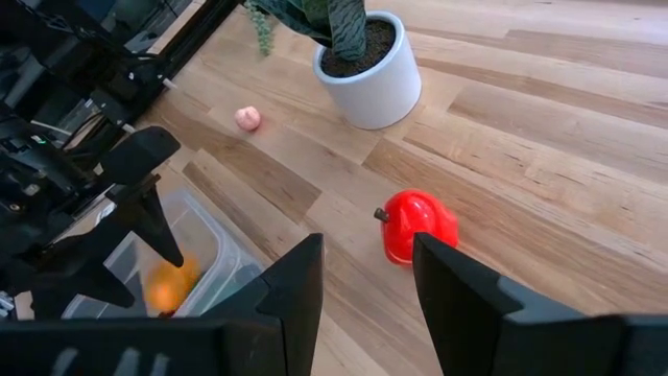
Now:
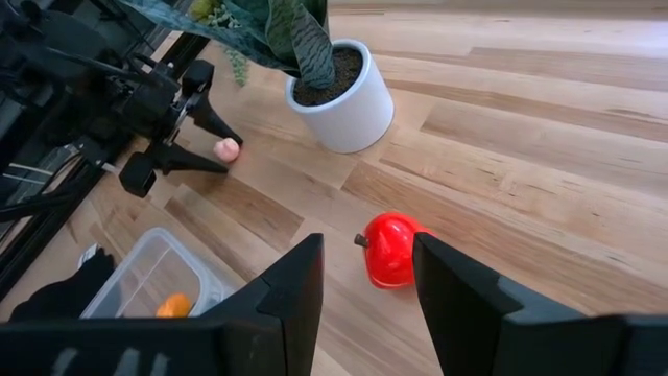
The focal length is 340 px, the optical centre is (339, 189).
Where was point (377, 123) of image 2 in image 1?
[403, 101]
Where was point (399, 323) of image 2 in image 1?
[411, 300]
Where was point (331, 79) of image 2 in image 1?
[361, 51]
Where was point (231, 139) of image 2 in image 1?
[252, 107]
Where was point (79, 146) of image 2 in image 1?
[101, 106]
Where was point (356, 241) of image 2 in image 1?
[376, 215]
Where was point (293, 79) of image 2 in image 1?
[323, 49]
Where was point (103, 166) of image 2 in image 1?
[124, 127]
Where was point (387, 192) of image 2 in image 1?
[409, 171]
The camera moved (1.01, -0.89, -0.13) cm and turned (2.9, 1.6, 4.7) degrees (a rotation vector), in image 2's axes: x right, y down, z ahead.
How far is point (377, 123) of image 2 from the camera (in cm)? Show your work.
Same point in image 1: (403, 101)
Lens distortion: small
With the camera's turn undone = (403, 101) rotated by (-2.9, -1.6, -4.7) degrees = (386, 115)
Parallax in x = 386 - 377 = 9 px, too small to triangulate
Estimated depth ≈ 35.0 cm
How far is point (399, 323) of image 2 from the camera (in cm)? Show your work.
Same point in image 1: (411, 300)
Lens distortion: small
With the camera's turn undone = (411, 300) rotated by (-2.9, -1.6, -4.7) degrees = (412, 313)
Parallax in x = 412 - 399 = 13 px
Pixels from centre = 412 - 339 = 73 px
Depth = (focal length · move right - pixels from centre · move ahead) / parallax = (340 · 1.01 - 73 · (-0.13)) / 13 = (343.4 - (-9.49)) / 13 = 352.89 / 13 = 27.1 cm
